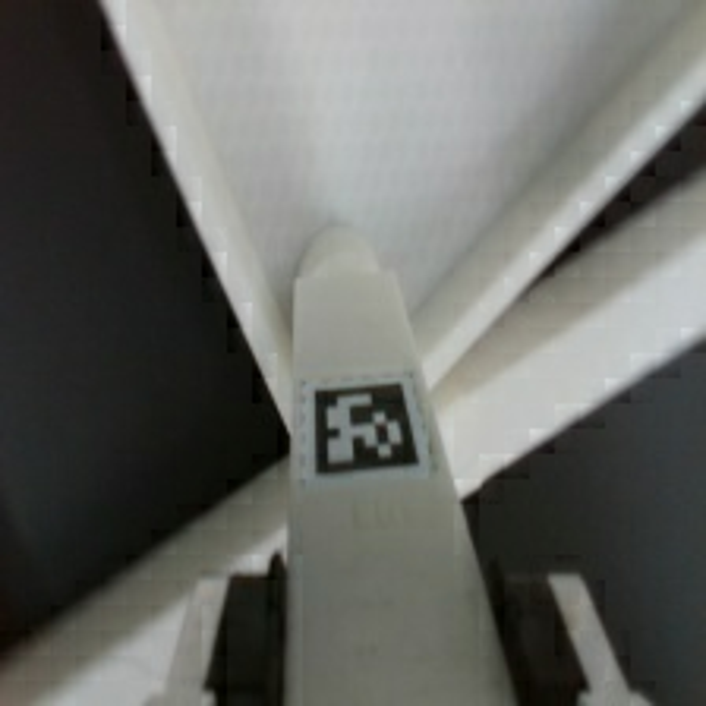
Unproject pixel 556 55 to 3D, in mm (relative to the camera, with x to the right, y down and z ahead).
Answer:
(71, -59, 180)

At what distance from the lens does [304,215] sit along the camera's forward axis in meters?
0.181

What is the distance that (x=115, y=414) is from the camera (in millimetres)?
189

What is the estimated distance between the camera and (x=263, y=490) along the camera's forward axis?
194 millimetres

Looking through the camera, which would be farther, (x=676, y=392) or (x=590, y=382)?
(x=676, y=392)

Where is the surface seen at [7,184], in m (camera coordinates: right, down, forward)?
(-0.120, -0.031, 0.170)

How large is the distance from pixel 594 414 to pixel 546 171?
65 millimetres

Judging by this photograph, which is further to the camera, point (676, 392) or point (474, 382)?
point (676, 392)

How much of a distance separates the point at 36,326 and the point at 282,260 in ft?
0.293

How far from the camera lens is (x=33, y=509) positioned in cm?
19.3

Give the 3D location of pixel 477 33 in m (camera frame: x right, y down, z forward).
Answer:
(0.042, -0.062, 0.175)

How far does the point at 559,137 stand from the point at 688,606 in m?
0.149

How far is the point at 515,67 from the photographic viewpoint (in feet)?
0.587

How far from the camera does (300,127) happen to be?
6.90 inches

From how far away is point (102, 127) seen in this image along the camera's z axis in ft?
0.558

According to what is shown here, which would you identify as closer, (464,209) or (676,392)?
(464,209)

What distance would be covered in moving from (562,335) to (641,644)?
0.121 meters

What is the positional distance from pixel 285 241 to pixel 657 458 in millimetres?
170

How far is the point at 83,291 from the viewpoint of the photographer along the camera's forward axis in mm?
180

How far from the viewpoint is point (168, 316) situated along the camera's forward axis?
185mm

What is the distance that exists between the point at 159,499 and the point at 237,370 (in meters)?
0.044
